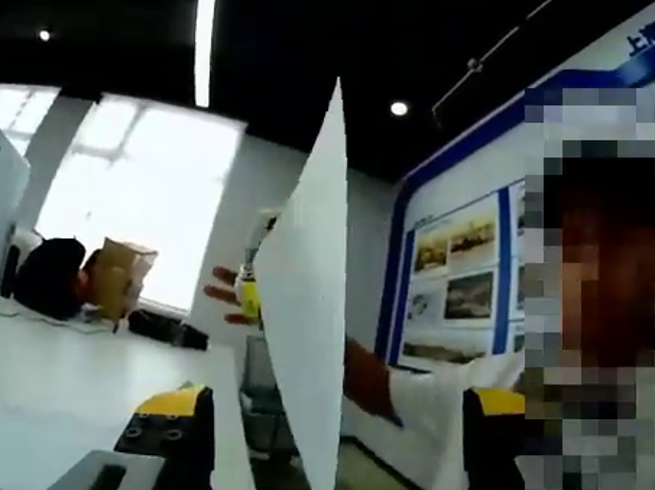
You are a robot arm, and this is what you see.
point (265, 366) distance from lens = 1.589 m.
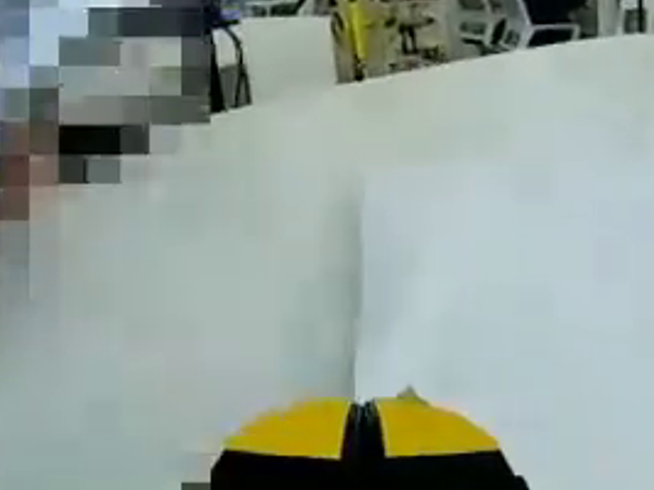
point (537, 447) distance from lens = 0.135 m.
